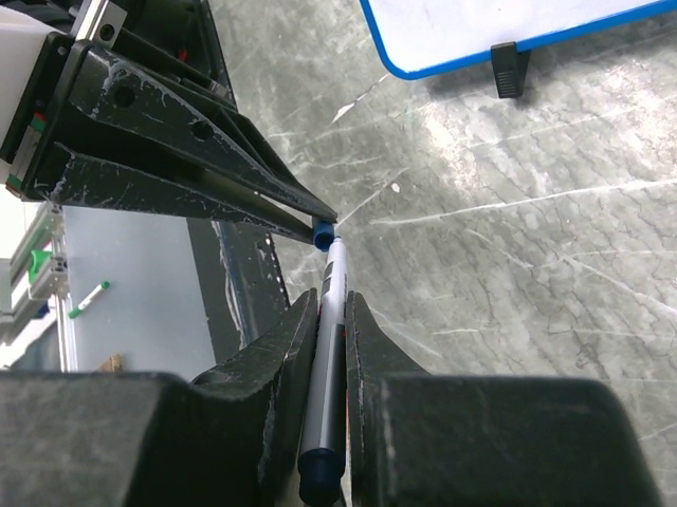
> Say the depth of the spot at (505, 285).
approx. 246 millimetres
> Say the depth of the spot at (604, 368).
approx. 211 millimetres
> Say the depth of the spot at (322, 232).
approx. 206 millimetres
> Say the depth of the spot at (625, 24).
approx. 218 millimetres
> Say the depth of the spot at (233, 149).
approx. 179 millimetres
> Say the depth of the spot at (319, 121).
approx. 356 millimetres
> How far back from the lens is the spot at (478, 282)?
approx. 256 millimetres
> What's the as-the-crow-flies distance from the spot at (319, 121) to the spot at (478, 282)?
approx. 194 millimetres
